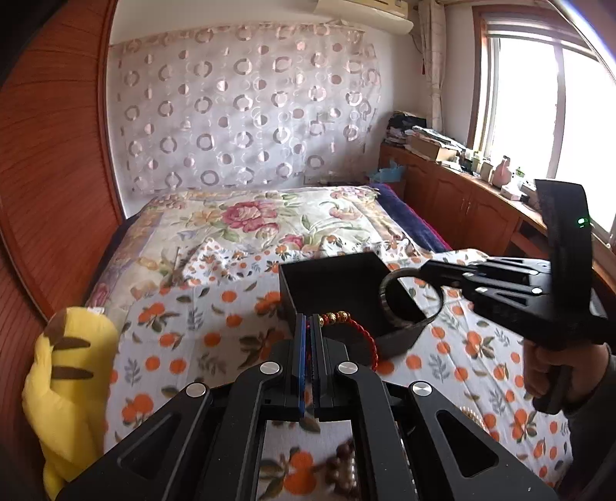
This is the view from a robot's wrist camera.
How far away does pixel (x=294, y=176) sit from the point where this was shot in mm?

roughly 2049 mm

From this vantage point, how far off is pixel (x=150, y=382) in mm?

roughly 192 mm

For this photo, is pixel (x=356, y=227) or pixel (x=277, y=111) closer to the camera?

pixel (x=356, y=227)

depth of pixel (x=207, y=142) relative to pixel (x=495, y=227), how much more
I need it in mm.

roughly 562 mm

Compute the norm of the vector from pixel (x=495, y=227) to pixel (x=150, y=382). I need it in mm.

roughly 1604 mm

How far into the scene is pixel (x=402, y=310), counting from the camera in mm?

roughly 255 mm

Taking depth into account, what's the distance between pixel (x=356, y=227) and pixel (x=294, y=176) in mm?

roughly 1238 mm

